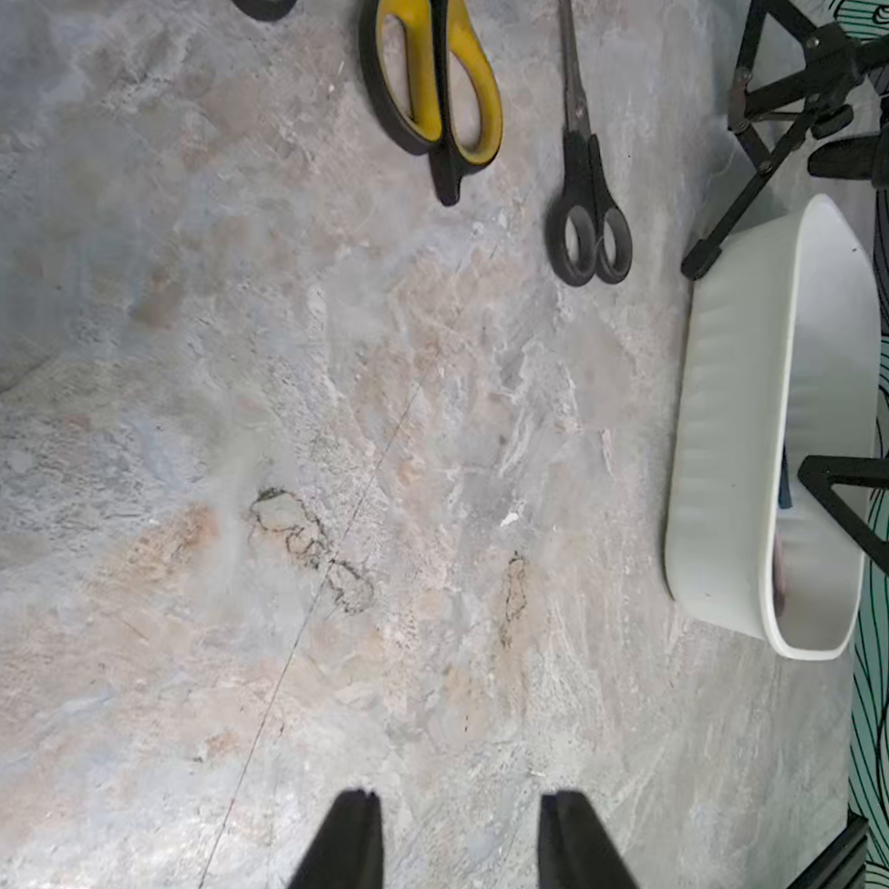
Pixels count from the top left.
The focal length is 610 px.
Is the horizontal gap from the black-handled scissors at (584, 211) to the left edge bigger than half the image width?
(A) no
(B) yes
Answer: (B)
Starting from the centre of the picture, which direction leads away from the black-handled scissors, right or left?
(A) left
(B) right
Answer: (A)
